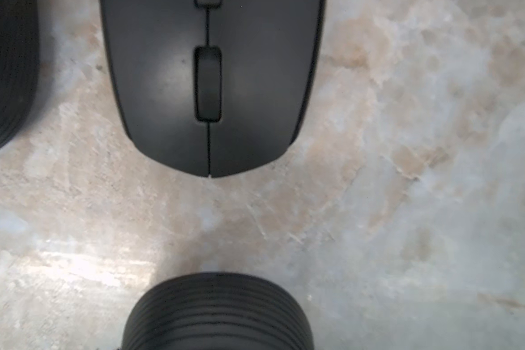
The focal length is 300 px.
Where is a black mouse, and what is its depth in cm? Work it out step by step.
Pixel: (212, 0)
Endpoints: (107, 53), (317, 53)
Size in the image = 317 - 107 = 210 px
True size ≈ 5.6 cm
Distance = focal length · true size / size in the image = 300 · 5.6 / 210 = 8.0 cm
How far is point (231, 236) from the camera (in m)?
0.11
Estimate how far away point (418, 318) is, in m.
0.11
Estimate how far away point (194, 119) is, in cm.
8.3
